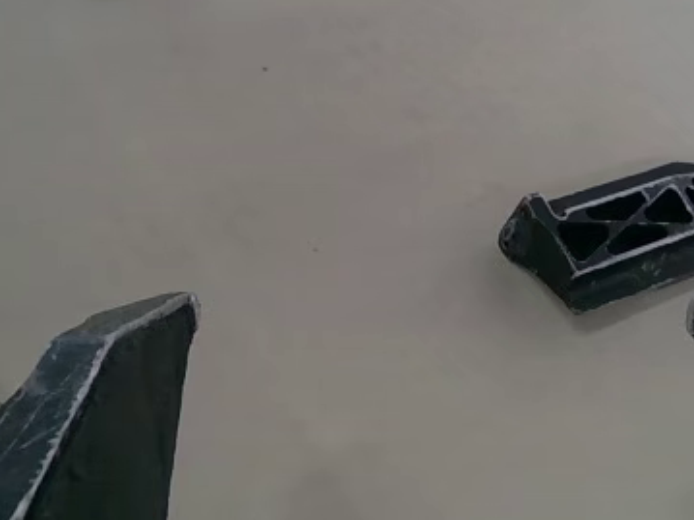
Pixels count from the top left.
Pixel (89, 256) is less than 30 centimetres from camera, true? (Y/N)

Y

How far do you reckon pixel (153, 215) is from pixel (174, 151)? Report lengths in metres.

about 0.019 metres

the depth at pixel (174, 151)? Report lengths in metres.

about 0.185 metres

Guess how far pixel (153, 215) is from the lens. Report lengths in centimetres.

about 17.4 centimetres

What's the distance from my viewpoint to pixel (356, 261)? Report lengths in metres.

about 0.170 metres

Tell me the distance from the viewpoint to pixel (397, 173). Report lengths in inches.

about 7.3 inches

